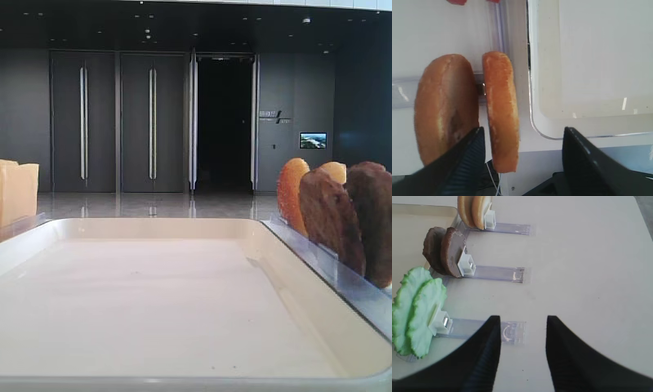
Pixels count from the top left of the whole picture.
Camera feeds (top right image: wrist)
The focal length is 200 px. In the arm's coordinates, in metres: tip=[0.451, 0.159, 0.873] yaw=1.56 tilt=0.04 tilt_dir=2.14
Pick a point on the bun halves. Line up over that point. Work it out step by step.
Bun halves: pixel (500, 110)
Where the gripper would land: (524, 133)
Offset right in the image ≈ -0.013 m
Offset up in the image ≈ 0.017 m
Image right, in the arm's axes = (cos(yaw), sin(yaw)) = (cos(1.56), sin(1.56)) = (0.011, 1.000)
Image up, in the arm's axes = (-sin(yaw), cos(yaw)) = (-1.000, 0.011)
Move = offset right × image right + offset up × image up = -0.013 × (0.011, 1.000) + 0.017 × (-1.000, 0.011) = (-0.017, -0.013) m
New position = tip + move = (0.451, 0.159) + (-0.017, -0.013) = (0.434, 0.146) m
Distance to move = √((-0.017)² + (-0.013)²) = 0.021 m
Already lined up (within 0.02 m)? 0.021 ≥ 0.02, so no
